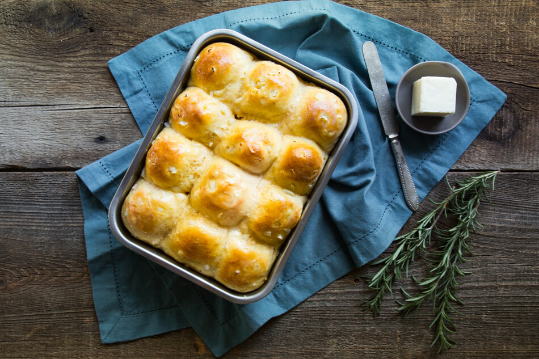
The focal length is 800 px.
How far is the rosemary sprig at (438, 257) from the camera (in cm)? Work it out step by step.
Opposite edges: (483, 172), (438, 353)
Physical size ≈ 26.8 cm
Size in pixels = √((483 − 438)² + (353 − 172)²) = 187 px
Depth = focal length × physical size ÷ size in pixels = 800 × 26.8 ÷ 187 = 114.7 cm
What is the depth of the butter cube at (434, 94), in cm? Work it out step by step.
Opposite edges: (411, 95), (456, 95)
Physical size ≈ 6.1 cm
Size in pixels = 456 − 411 = 45 px
Depth = focal length × physical size ÷ size in pixels = 800 × 6.1 ÷ 45 = 108.4 cm
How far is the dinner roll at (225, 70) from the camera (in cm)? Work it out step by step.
Opposite edges: (230, 43), (190, 86)
Physical size ≈ 7.7 cm
Size in pixels = √((230 − 190)² + (86 − 43)²) = 59 px
Depth = focal length × physical size ÷ size in pixels = 800 × 7.7 ÷ 59 = 104.4 cm
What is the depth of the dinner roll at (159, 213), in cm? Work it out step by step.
Opposite edges: (125, 199), (176, 223)
Physical size ≈ 7.5 cm
Size in pixels = √((176 − 125)² + (223 − 199)²) = 56 px
Depth = focal length × physical size ÷ size in pixels = 800 × 7.5 ÷ 56 = 107.1 cm
